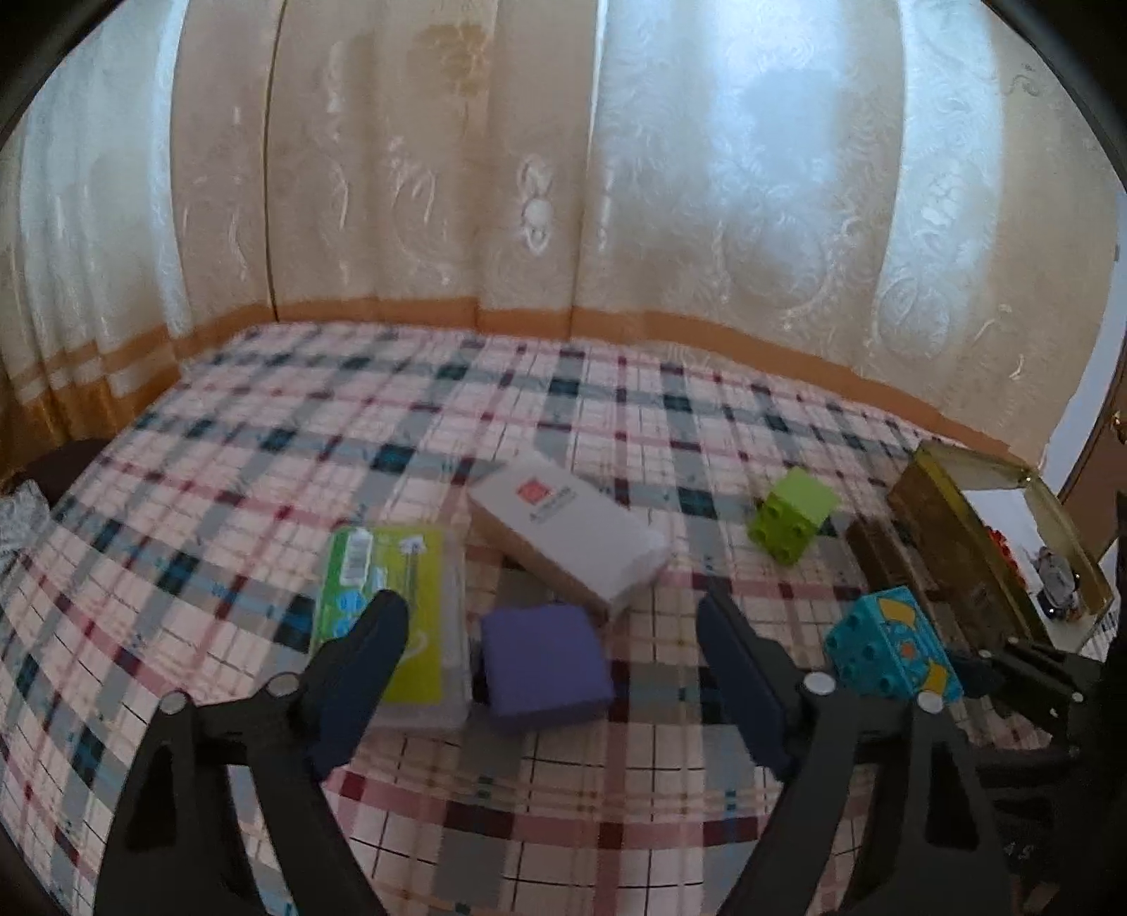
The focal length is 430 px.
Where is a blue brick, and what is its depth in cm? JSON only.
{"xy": [894, 649], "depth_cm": 11.9}
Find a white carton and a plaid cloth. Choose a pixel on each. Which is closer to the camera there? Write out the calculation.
White carton: at (564, 536), depth ≈ 16.3 cm
Plaid cloth: at (282, 437), depth ≈ 23.2 cm
Compare the depths: 16.3 < 23.2
Answer: white carton
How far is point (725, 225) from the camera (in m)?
0.302
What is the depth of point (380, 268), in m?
0.336
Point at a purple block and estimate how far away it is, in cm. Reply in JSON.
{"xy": [543, 670], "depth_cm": 12.7}
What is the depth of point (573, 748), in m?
0.124
